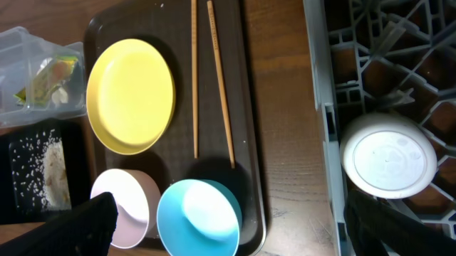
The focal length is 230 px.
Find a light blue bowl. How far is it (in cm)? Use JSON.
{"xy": [198, 212], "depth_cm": 34.2}
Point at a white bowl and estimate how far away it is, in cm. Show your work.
Position in the image: (130, 185)
Opposite edges: (113, 169), (144, 236)
Apparent span = √((144 - 113)² + (236 - 169)²) = 74 px
Actual span ≈ 11.5 cm
Distance from the camera = focal length · actual span / apparent span = 230 · 11.5 / 74 = 35.7 cm
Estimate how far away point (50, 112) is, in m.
0.398
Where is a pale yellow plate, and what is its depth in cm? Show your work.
Position in the image: (130, 86)
Opposite edges: (131, 39), (131, 153)
Apparent span = 153 - 39 = 114 px
Actual span ≈ 18.3 cm
Distance from the camera = focal length · actual span / apparent span = 230 · 18.3 / 114 = 36.9 cm
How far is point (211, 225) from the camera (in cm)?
33.5
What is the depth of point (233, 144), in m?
0.319
